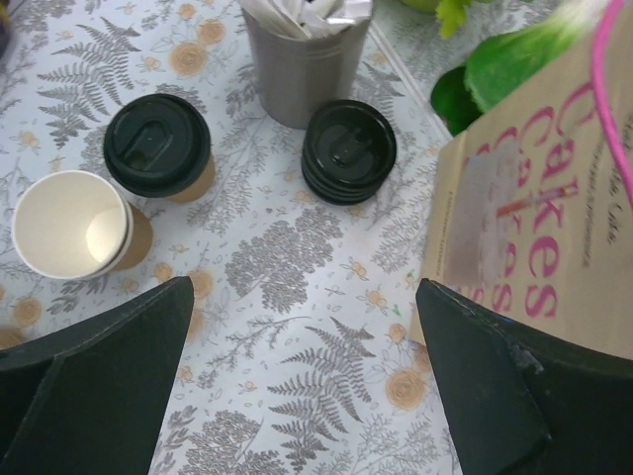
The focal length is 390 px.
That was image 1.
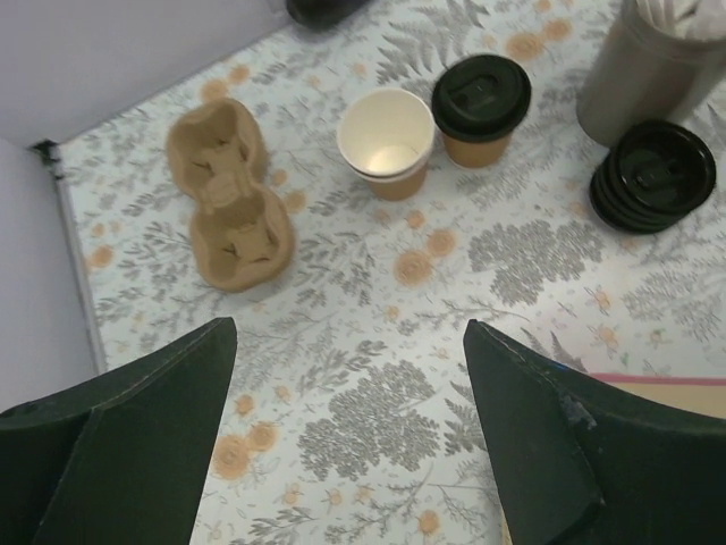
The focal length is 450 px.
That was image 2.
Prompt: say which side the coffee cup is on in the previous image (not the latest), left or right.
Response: Left.

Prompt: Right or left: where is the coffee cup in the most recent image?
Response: Right.

